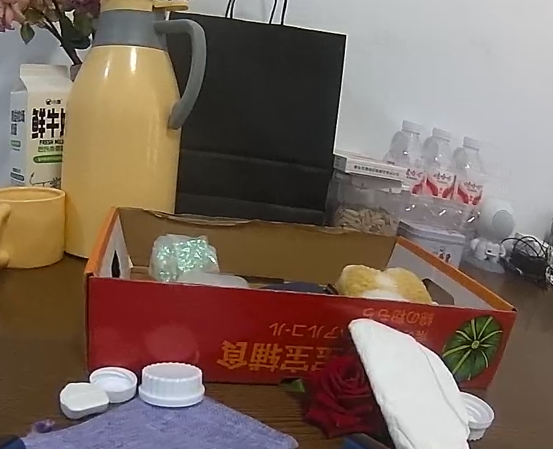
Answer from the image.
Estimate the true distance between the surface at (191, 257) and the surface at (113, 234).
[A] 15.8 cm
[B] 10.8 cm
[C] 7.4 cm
C
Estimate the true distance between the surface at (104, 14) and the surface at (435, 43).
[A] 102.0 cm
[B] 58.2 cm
B
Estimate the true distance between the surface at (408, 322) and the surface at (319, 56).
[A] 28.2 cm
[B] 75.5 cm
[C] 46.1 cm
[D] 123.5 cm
C
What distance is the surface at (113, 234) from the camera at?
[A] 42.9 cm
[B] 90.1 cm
A
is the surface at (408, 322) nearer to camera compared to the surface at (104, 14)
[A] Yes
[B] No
A
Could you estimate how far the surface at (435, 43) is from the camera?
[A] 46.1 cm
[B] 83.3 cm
B
